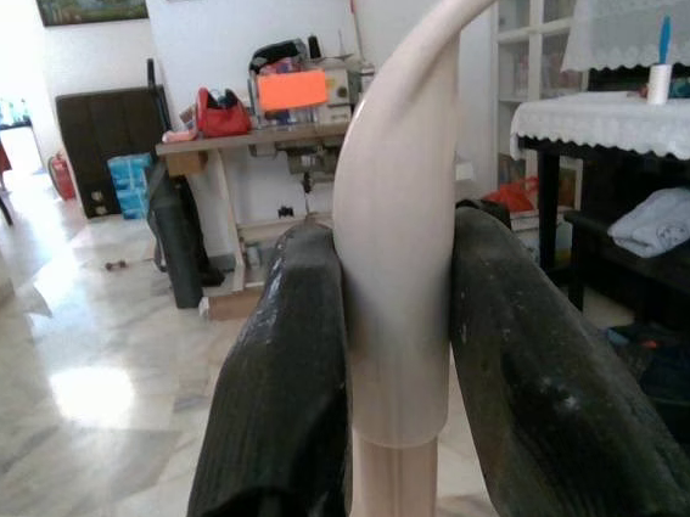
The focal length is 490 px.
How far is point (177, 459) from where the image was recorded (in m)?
1.27

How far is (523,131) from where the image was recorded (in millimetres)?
1665

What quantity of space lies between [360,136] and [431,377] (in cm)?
4.7

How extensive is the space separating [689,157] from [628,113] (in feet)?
0.76

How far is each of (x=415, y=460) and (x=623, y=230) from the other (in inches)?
49.48

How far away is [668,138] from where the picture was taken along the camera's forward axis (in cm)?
112.2

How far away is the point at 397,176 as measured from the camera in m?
0.07

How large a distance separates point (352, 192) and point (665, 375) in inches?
45.14

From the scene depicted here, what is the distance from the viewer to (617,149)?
4.235 feet

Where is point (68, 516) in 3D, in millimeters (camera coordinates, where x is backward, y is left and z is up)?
(-1135, 633, -591)

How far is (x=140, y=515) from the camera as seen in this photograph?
112.0cm

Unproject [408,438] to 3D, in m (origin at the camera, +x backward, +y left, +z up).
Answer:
(-0.100, -0.013, -0.036)

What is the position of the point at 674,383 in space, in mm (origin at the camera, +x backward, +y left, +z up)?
(-986, -660, -250)

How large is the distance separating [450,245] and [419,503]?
2.61 inches

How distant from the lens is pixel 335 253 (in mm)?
86

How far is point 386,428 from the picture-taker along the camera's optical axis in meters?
0.10

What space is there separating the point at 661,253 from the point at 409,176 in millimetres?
1261

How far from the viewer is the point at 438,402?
0.10 m
